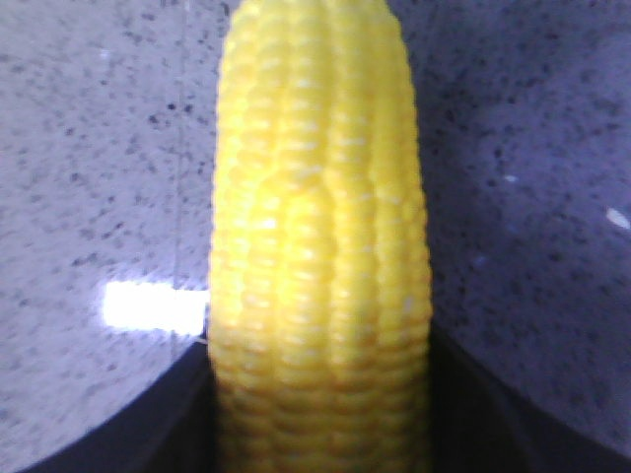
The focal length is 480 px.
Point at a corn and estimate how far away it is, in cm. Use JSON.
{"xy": [320, 275], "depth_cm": 8.1}
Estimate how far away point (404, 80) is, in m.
0.09
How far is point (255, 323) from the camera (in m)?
0.08
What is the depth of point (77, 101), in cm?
14.6
